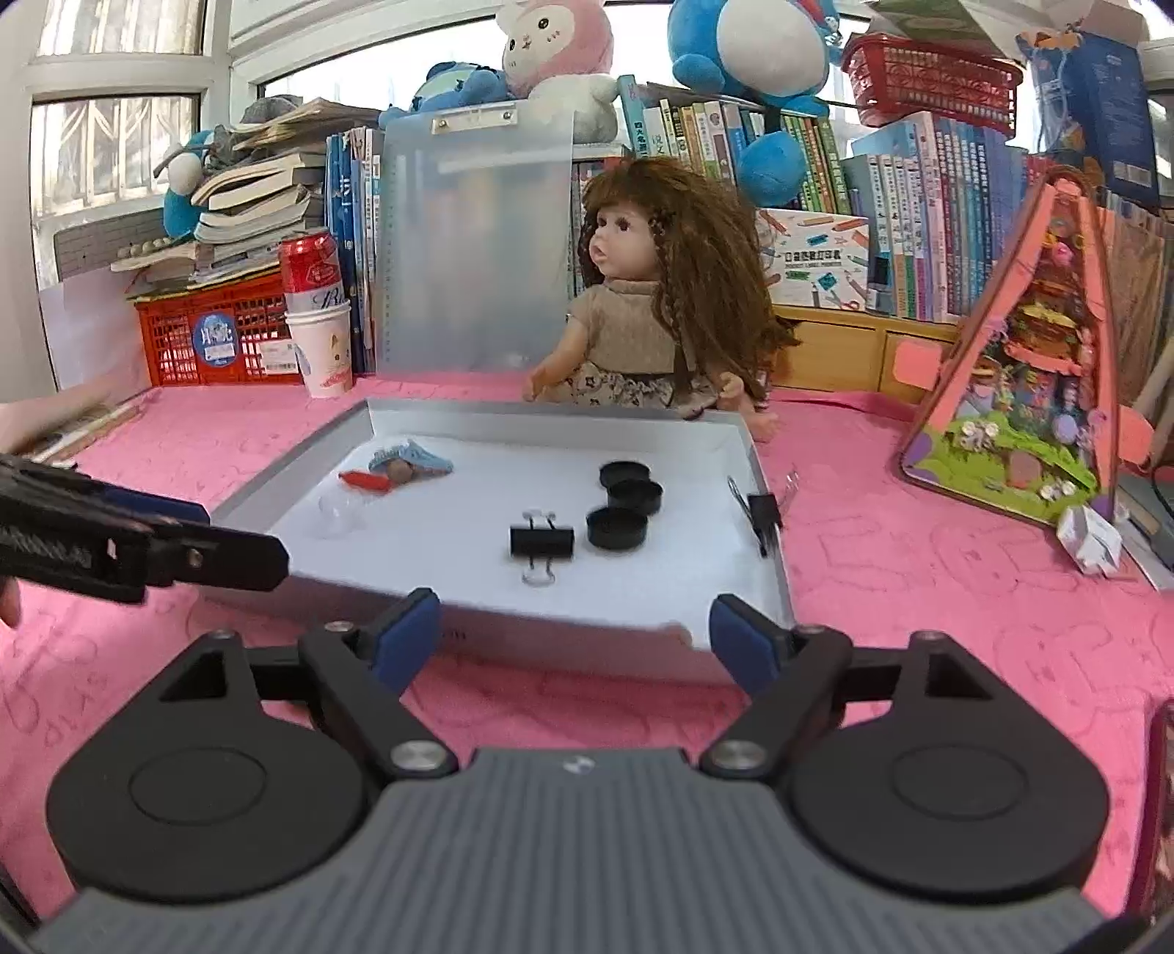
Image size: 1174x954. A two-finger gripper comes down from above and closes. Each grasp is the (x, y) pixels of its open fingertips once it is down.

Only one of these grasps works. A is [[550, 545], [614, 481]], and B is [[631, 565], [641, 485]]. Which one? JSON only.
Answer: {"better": "B", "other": "slips"}

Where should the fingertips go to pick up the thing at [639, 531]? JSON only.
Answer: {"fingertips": [[564, 517], [679, 536]]}

